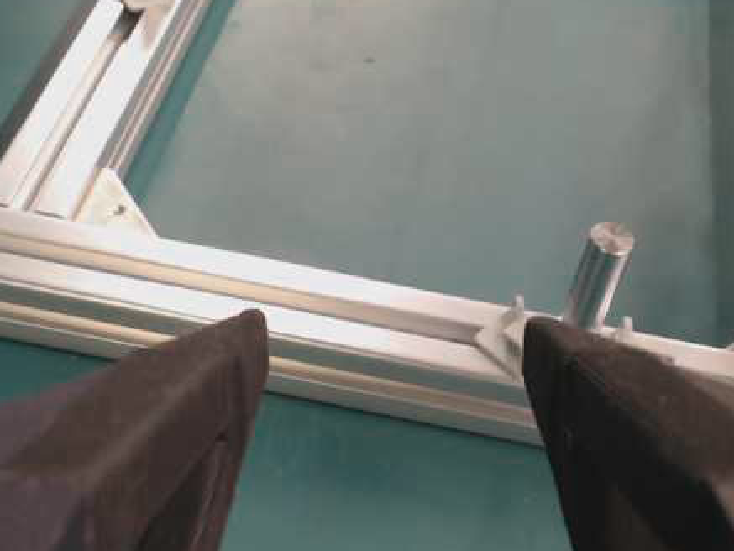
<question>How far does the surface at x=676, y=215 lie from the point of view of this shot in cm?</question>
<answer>40.8 cm</answer>
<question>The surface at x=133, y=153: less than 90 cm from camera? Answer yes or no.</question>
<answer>Yes</answer>
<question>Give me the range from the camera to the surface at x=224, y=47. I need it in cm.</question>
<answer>45.1 cm</answer>
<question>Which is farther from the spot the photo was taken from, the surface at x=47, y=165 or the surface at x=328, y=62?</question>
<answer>The surface at x=328, y=62</answer>
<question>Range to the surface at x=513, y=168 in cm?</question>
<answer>41.8 cm</answer>
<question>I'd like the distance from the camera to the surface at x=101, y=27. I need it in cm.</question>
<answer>41.1 cm</answer>
